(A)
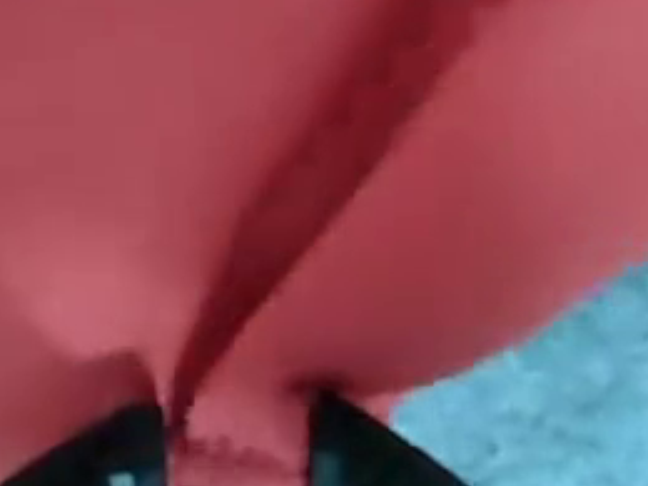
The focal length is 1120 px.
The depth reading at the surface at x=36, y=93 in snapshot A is 113 millimeters.
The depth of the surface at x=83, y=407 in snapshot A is 128 millimeters.
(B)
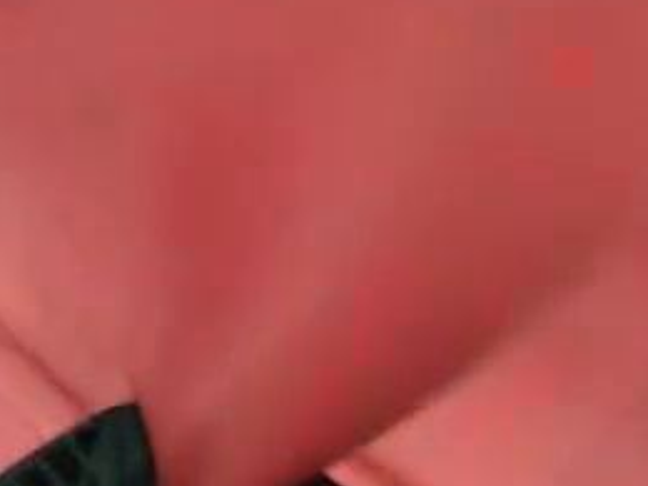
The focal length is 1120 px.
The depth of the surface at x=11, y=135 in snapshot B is 169 millimeters.
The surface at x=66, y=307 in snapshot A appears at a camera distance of 122 millimeters.
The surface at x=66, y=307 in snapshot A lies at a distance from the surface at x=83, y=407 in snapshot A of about 13 millimeters.
